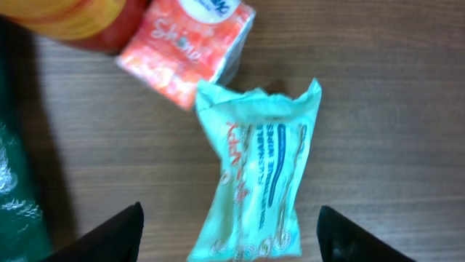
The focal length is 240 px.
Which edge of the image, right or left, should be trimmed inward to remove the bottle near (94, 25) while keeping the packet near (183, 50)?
left

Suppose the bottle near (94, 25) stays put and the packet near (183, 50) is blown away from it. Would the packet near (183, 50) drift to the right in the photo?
yes

